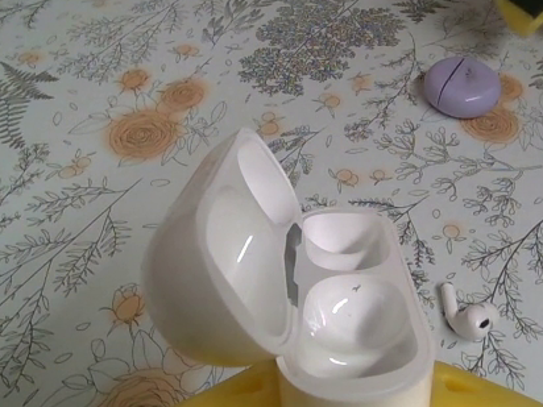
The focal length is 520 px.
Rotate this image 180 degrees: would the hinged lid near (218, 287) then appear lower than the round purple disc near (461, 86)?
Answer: no
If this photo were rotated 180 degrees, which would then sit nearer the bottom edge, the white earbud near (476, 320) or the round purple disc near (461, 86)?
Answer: the round purple disc
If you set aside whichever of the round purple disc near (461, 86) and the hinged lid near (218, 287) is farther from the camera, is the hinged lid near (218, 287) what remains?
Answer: yes
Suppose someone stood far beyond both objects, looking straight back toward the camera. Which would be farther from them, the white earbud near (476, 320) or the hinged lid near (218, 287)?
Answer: the hinged lid
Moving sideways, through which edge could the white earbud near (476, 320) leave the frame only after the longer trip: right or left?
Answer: left
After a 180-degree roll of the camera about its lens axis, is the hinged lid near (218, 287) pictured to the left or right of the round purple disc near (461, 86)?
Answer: right
